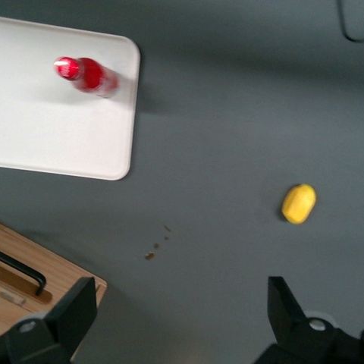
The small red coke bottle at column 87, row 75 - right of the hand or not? No
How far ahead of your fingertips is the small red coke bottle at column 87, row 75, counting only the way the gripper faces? 27.9 centimetres
